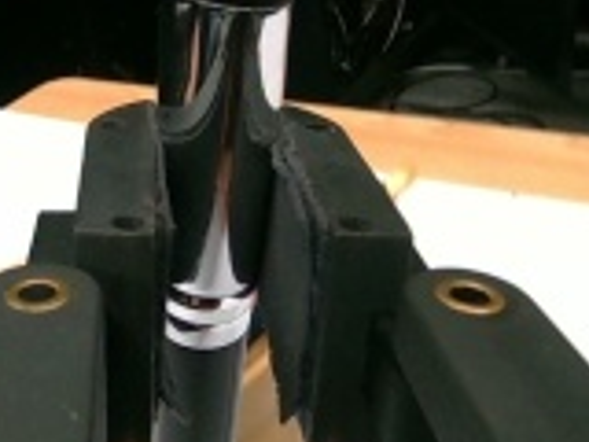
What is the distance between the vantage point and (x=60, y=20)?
4.466ft

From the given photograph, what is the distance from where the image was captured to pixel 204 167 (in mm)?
90

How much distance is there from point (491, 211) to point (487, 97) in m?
1.607

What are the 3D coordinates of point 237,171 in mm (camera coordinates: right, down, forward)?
(-7, -6, 91)

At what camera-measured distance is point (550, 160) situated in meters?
0.455

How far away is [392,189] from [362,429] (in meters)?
0.332

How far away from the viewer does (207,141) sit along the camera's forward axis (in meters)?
0.089

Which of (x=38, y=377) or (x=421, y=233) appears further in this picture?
(x=421, y=233)

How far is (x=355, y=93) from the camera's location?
1847 mm

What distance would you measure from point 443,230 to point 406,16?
1.617 meters

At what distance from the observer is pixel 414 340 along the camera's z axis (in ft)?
0.239

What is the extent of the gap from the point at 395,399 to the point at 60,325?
32 millimetres

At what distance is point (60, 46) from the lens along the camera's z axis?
54.38 inches

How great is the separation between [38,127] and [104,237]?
1.583ft

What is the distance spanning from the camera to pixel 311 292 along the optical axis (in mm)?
80

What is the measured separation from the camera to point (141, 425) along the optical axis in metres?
0.078

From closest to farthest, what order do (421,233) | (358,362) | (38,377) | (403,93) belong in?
1. (38,377)
2. (358,362)
3. (421,233)
4. (403,93)

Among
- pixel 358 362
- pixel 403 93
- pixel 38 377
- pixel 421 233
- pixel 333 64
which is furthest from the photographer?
pixel 403 93

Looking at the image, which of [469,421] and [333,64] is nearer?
[469,421]

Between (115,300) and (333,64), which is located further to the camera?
(333,64)

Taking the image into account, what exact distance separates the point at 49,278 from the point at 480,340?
3.6 cm

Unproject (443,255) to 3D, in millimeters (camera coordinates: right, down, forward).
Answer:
(62, 14, 364)

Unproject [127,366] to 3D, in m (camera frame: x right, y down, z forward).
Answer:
(-0.016, 0.014, 0.075)
